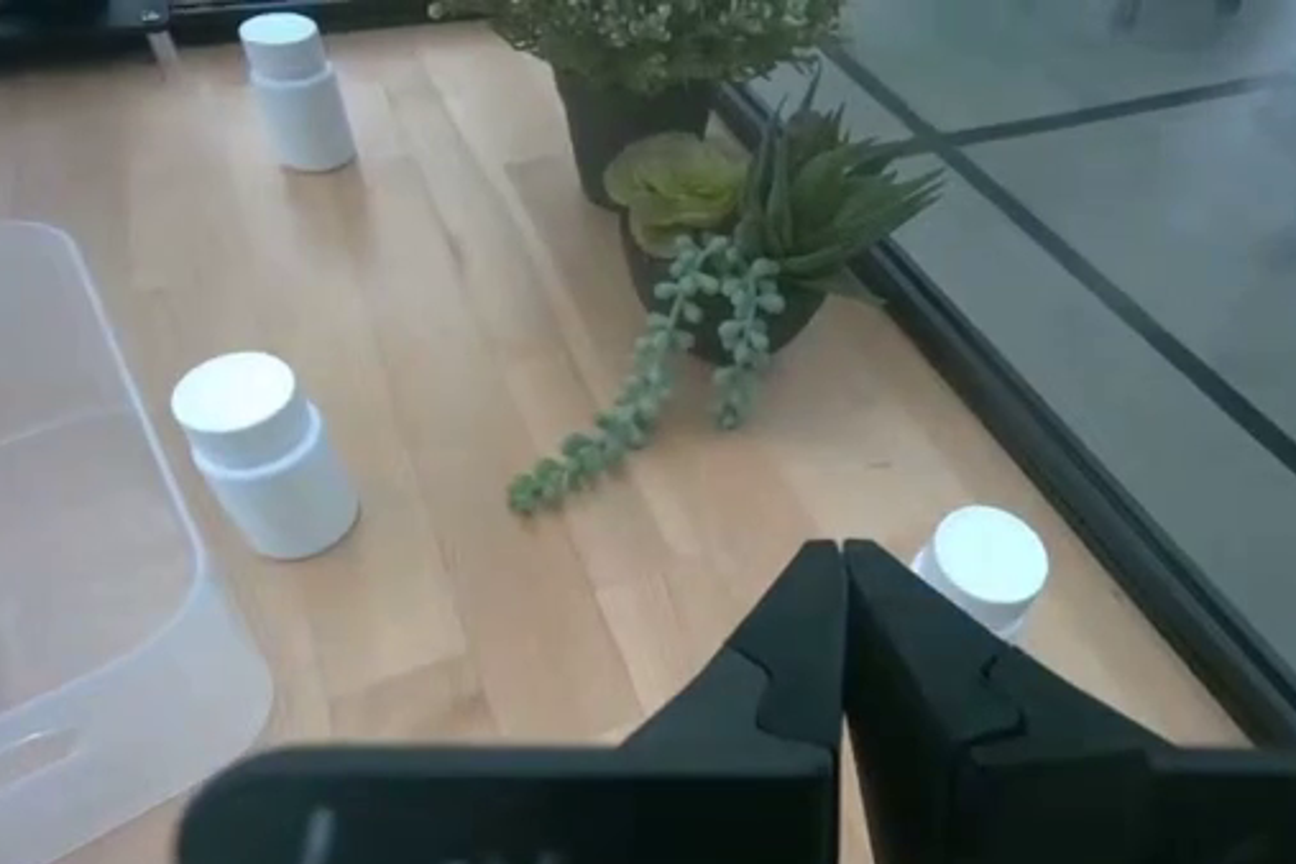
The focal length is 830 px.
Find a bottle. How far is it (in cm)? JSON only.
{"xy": [249, 417], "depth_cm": 25.8}
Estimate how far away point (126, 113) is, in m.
0.481
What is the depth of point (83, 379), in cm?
33.2
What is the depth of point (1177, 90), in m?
2.892
